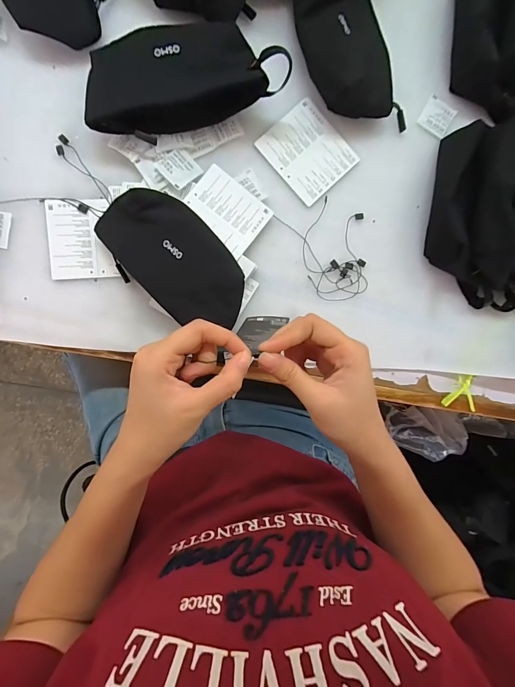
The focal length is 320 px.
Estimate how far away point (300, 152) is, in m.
0.394
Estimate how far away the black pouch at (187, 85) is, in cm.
35.4
